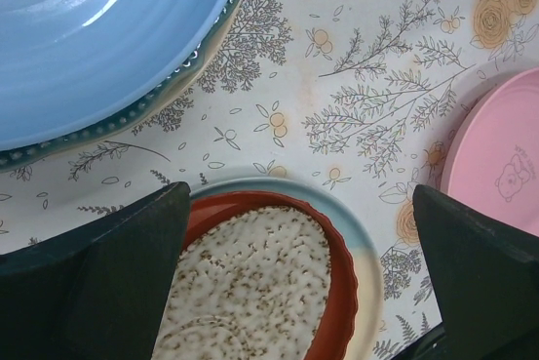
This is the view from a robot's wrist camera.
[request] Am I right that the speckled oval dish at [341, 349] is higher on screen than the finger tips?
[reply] No
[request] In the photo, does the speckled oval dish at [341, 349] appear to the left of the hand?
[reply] No
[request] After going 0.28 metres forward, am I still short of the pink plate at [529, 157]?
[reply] No
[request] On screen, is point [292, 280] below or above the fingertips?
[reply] Below
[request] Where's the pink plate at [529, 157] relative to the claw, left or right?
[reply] right
